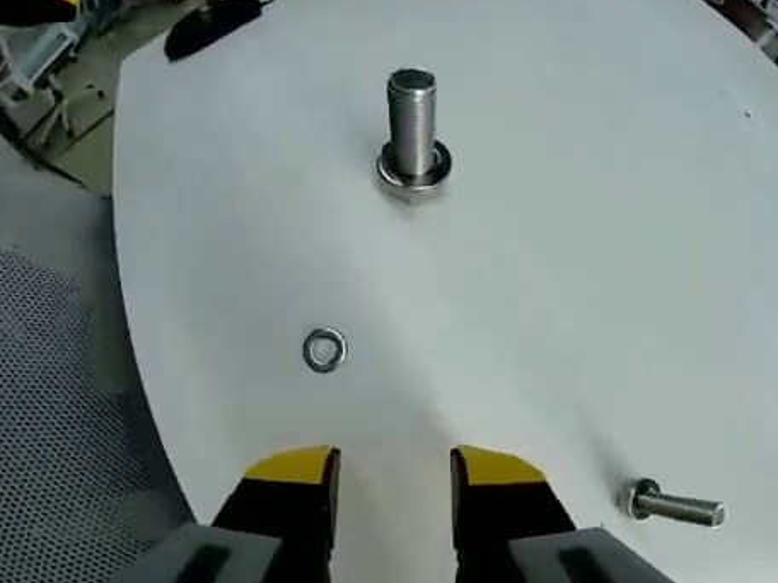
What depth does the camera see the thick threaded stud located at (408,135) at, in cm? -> Depth: 13.9 cm.
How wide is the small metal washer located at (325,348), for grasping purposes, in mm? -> I'd estimate 20 mm.
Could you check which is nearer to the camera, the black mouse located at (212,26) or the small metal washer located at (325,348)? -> I'd say the small metal washer.
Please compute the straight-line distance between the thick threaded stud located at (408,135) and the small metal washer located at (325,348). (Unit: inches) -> Roughly 3.9 in in a straight line.
